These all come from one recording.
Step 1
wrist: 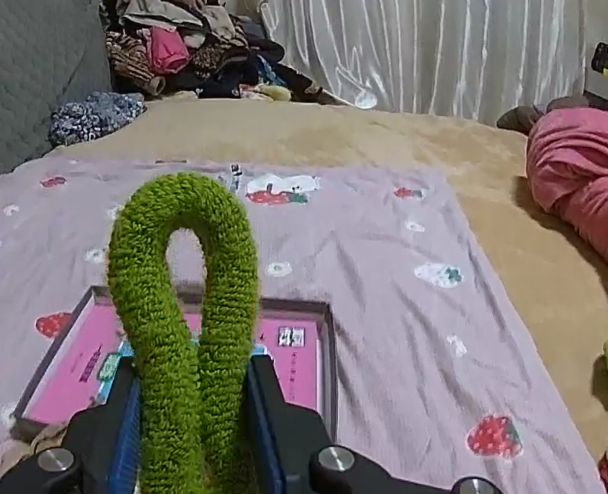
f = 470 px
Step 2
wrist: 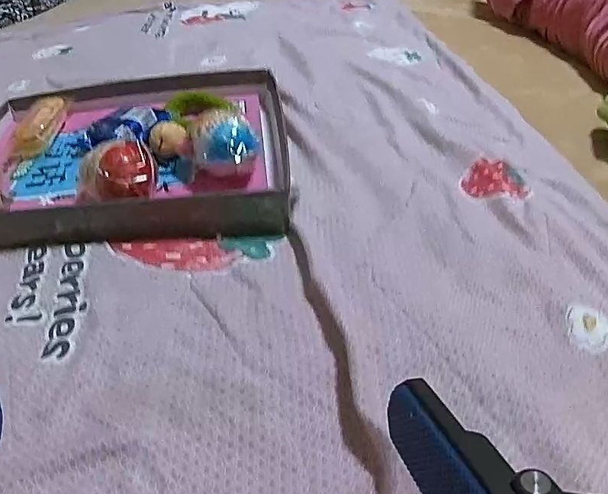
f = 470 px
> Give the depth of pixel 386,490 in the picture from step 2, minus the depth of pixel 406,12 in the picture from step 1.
-219.7 cm
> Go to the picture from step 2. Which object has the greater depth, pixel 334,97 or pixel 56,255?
Pixel 334,97
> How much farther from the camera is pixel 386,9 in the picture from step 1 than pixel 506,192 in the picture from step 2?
200.4 cm
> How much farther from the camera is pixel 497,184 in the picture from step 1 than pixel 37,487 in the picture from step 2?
91.1 cm
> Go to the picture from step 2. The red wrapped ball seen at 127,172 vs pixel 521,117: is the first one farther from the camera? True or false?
False
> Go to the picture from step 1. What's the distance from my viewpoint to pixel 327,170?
102.8 cm
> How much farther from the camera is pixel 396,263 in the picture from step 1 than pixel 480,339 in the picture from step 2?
45.9 cm
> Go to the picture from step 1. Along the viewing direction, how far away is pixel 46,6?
121.4 cm
